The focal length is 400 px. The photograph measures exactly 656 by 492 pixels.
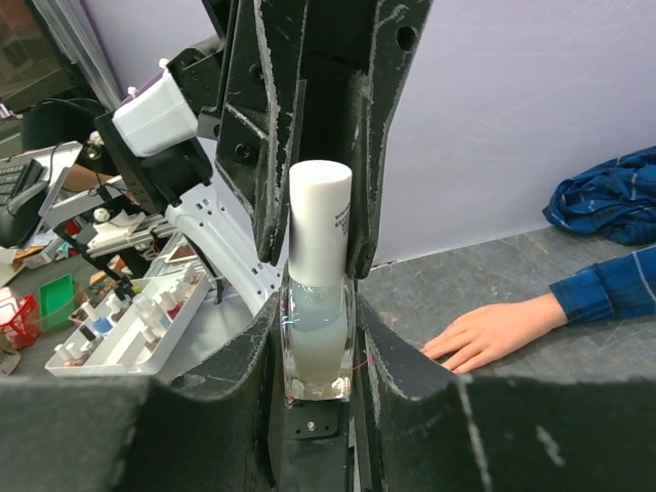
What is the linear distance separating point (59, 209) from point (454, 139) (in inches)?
28.46

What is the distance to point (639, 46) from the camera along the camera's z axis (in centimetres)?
60.6

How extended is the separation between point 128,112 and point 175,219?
13.4 centimetres

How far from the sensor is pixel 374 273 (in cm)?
76.9

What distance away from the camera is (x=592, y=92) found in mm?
646

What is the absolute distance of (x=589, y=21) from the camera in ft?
1.94

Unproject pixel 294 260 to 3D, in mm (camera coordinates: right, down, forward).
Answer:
(-9, 4, 110)

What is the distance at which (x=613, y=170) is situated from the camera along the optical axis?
637 mm

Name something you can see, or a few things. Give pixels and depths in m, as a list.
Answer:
- small bottle (318, 343): 0.113 m
- blue plaid sleeve (607, 289): 0.495 m

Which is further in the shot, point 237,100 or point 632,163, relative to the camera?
point 632,163

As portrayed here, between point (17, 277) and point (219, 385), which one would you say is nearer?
point (219, 385)

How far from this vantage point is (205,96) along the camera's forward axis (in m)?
0.28

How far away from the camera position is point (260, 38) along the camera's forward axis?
12.3 centimetres

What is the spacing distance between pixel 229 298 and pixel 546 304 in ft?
1.98

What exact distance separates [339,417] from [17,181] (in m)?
0.59

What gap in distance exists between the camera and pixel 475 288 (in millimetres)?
646

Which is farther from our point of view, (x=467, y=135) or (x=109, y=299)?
(x=109, y=299)

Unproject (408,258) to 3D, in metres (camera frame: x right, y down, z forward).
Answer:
(0.172, 0.025, 0.837)
